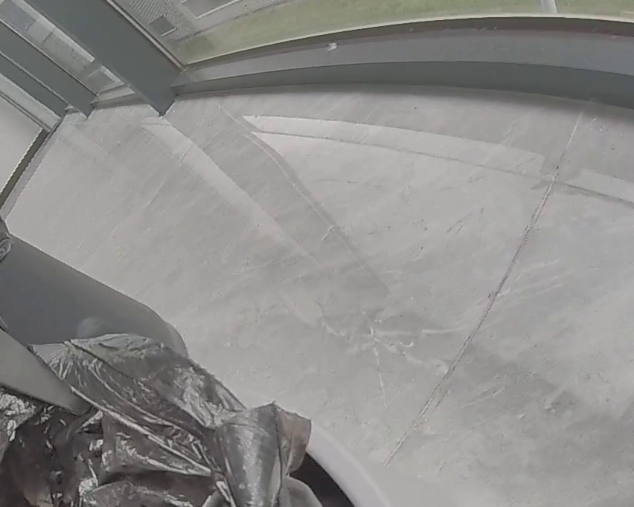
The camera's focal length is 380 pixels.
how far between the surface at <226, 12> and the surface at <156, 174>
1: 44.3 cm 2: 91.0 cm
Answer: 1
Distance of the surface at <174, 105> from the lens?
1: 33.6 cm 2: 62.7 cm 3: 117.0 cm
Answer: 3
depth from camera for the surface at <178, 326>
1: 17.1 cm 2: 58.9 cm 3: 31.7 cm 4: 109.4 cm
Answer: 2
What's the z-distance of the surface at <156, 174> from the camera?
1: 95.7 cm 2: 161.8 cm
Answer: 1
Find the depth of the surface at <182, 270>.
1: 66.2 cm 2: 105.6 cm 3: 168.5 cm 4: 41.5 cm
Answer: 1
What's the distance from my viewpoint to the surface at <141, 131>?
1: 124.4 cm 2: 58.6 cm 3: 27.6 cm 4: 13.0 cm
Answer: 1
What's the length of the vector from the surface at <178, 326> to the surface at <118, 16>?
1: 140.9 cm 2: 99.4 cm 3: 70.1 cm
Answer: 2
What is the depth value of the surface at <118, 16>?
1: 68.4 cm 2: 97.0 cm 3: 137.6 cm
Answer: 2
